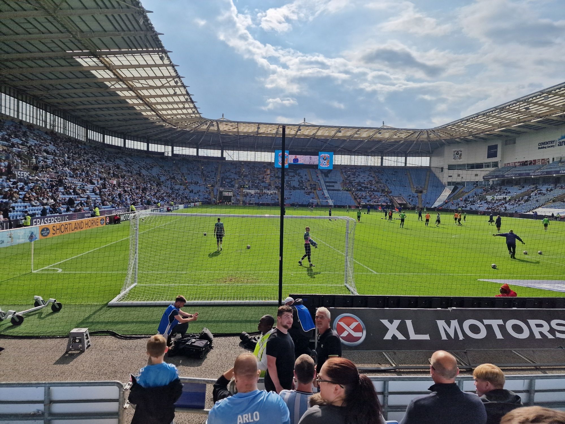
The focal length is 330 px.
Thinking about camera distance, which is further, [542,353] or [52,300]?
[52,300]

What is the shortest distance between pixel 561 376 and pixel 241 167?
234ft

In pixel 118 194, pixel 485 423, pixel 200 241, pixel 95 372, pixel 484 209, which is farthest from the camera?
pixel 484 209

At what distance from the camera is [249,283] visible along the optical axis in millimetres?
12087

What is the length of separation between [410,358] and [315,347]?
230 centimetres

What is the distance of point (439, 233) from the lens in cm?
2787

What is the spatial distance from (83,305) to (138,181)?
1765 inches

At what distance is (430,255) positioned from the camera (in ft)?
60.1

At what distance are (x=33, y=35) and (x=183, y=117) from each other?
24959mm

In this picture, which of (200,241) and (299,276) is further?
(200,241)

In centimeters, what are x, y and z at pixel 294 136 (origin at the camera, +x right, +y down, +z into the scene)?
(234, -1409, 6169)

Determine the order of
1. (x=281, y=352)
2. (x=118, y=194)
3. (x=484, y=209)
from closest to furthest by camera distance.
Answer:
1. (x=281, y=352)
2. (x=118, y=194)
3. (x=484, y=209)

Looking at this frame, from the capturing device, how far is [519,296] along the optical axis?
35.6ft

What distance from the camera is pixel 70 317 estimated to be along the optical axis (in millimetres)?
8480

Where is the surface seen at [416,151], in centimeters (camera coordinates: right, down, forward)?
(3039, -1375, 7480)

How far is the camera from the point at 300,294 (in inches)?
284

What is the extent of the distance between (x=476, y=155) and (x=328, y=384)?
243 feet

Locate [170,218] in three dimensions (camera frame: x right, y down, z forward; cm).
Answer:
(-1203, 67, 3541)

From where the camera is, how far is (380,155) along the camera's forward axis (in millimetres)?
77299

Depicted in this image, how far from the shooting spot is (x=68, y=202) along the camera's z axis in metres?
27.6

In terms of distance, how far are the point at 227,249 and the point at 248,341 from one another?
466 inches

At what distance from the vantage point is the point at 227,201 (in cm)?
6538

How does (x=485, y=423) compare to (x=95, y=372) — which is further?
(x=95, y=372)
